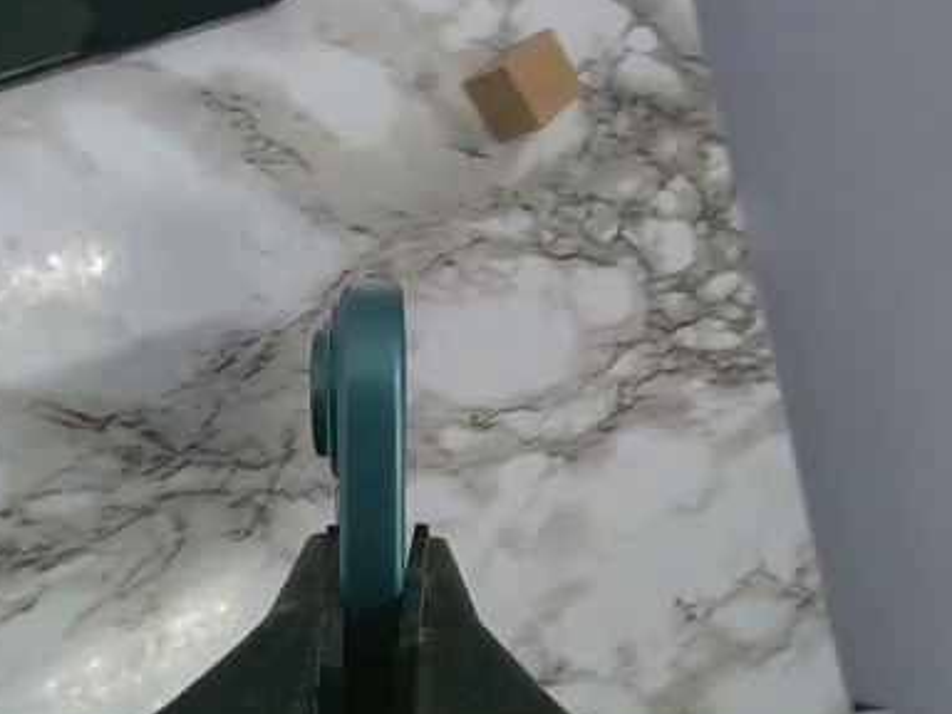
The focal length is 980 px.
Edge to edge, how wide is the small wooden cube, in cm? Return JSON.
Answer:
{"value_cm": 3}
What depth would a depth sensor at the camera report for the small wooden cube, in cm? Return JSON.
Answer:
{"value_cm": 32}
